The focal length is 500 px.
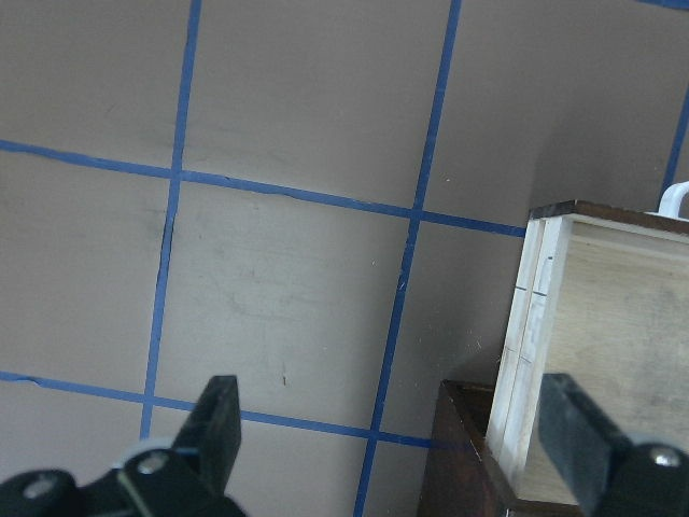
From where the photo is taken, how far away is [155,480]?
93mm

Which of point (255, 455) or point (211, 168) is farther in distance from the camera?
point (255, 455)

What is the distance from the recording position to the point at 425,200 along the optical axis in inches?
19.58

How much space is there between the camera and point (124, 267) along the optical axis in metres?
0.50

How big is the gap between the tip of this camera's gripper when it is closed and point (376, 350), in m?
0.36

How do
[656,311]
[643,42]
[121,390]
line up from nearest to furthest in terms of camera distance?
[656,311]
[643,42]
[121,390]

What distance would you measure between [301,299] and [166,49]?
273mm

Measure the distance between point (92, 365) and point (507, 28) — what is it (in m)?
0.53

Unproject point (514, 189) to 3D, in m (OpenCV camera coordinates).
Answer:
(0.159, -0.067, 0.497)

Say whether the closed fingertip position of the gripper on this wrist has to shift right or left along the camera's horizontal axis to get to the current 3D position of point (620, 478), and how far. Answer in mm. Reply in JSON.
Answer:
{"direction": "right", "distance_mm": 39}

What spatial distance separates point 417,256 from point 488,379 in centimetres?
15.0

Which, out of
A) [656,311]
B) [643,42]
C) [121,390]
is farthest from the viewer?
[121,390]

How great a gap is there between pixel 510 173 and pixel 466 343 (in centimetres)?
17.6

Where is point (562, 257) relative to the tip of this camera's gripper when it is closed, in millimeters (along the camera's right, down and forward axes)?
(132, -38, 185)

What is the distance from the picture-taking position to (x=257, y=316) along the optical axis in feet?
1.68

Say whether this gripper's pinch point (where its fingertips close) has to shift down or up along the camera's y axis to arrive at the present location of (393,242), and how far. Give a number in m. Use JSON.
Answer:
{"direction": "up", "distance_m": 0.053}

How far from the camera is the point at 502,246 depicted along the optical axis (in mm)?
505

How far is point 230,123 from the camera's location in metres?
0.48

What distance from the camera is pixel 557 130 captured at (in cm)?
48.9

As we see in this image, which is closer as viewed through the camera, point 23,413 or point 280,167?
point 280,167

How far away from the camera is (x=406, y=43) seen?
47.5cm

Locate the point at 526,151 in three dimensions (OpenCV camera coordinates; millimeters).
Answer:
(170, -103, 491)

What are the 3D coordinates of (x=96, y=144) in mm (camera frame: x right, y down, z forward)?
(-248, -109, 486)

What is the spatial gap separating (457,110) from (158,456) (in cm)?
44.7

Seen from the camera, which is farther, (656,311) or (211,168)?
(211,168)

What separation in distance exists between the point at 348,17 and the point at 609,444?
45.4cm

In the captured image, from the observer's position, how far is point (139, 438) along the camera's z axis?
1.743ft
